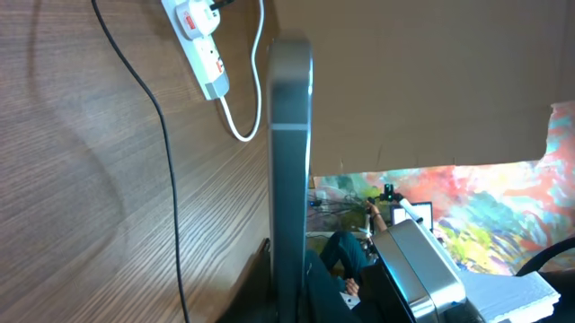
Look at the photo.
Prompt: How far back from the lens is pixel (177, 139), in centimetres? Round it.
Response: 43

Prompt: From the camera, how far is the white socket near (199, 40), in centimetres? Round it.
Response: 45

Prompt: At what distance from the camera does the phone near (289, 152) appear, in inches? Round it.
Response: 2

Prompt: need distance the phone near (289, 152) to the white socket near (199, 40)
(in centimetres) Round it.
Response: 45

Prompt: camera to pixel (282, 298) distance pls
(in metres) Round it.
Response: 0.08

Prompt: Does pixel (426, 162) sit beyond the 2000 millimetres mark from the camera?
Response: no

